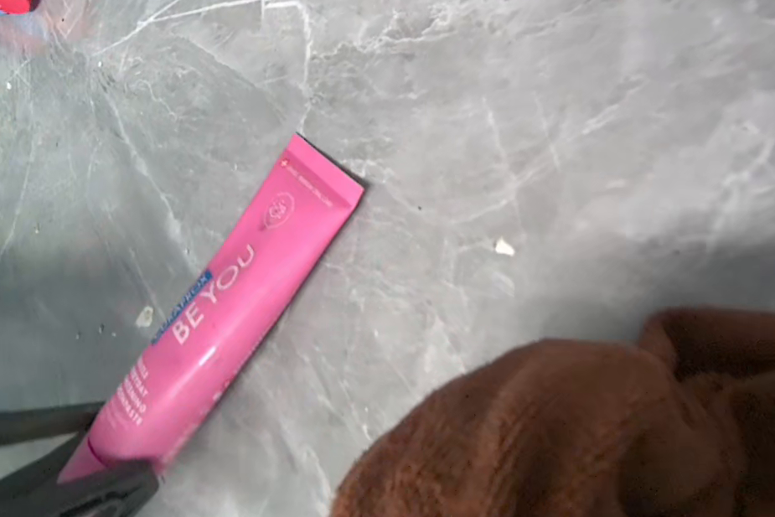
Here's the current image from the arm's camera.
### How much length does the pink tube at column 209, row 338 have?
13.0 cm

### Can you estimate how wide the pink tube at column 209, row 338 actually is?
3.2 cm

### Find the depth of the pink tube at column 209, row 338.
20.1 cm

